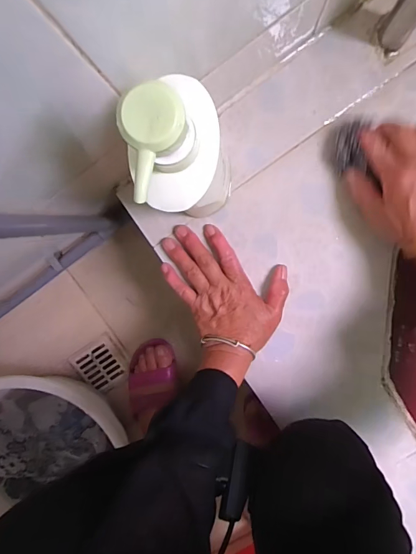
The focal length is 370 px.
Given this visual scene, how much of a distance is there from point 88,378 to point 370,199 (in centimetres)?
56.1

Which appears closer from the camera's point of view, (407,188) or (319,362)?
(407,188)

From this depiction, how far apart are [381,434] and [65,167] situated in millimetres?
477

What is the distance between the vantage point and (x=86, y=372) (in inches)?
27.01

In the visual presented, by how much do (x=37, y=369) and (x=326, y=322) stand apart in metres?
0.531

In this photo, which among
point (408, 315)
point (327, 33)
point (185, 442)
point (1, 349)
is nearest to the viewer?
point (185, 442)

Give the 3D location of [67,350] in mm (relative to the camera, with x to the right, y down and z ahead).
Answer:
(-264, 137, 695)

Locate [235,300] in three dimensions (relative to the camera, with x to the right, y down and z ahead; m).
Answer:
(0.032, 0.027, 0.428)

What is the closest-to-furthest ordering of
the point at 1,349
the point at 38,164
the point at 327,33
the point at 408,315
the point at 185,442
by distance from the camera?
the point at 38,164
the point at 185,442
the point at 327,33
the point at 408,315
the point at 1,349

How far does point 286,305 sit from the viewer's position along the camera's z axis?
0.458m

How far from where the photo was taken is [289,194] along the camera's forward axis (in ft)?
1.424

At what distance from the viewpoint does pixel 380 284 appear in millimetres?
444

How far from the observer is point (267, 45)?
0.401m

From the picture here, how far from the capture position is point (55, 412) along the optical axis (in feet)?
2.117

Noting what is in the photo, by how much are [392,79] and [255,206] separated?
0.203m

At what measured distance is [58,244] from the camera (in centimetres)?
56.7

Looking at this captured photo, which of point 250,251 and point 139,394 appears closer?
point 250,251

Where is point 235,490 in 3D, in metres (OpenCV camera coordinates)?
(0.025, 0.201, 0.348)

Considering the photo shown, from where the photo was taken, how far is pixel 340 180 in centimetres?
42.1

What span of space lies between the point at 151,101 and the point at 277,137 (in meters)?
0.296

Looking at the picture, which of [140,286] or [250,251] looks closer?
[250,251]

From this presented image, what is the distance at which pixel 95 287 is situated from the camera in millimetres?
662

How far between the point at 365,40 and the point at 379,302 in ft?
0.967
